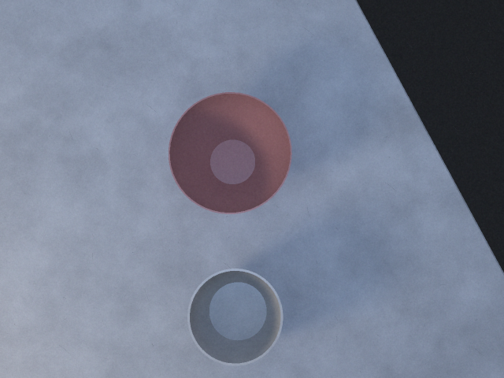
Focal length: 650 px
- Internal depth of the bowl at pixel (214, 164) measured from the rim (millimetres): 58
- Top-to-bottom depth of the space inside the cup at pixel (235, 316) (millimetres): 68
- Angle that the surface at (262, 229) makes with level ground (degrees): 0
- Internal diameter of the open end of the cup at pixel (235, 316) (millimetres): 83
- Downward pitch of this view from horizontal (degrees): 83
